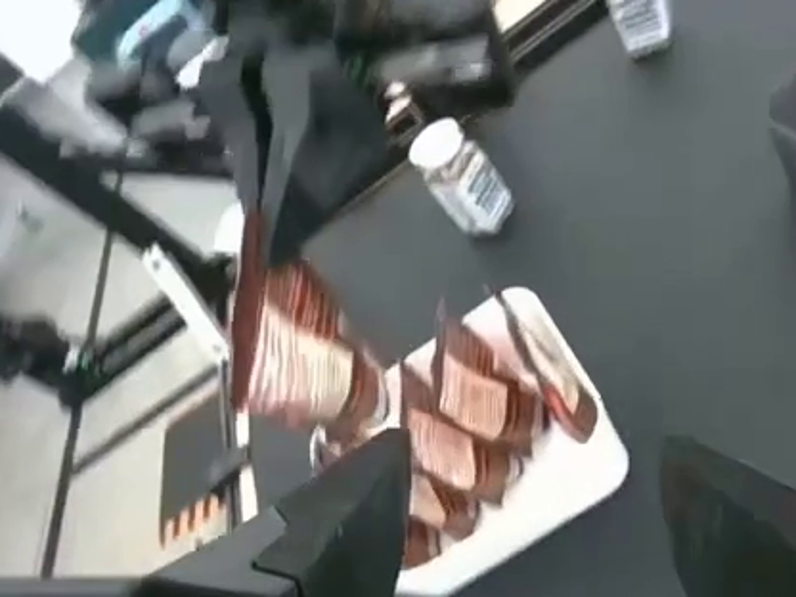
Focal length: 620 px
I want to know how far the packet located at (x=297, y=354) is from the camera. 221 mm.
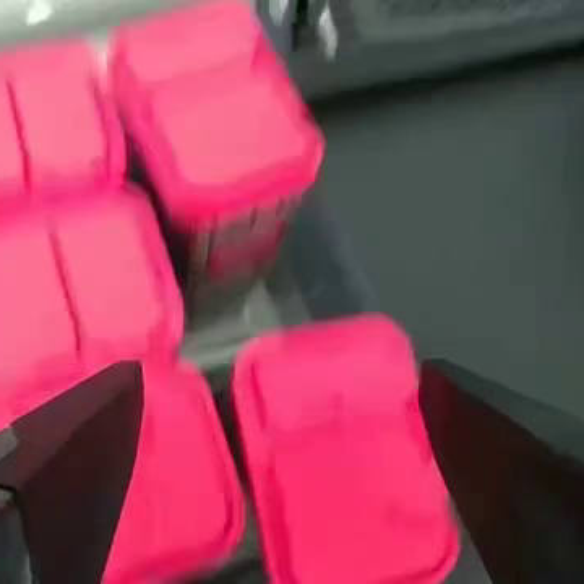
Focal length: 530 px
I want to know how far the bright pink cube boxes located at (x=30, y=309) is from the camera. 128 mm.
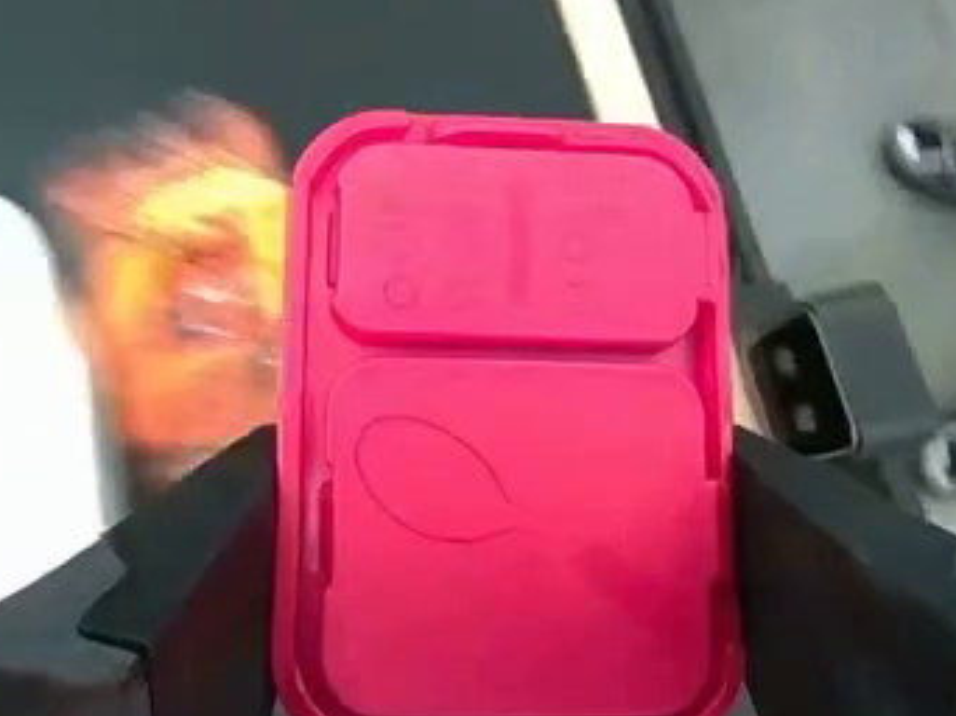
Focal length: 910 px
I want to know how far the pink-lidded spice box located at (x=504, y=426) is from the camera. 85 mm.
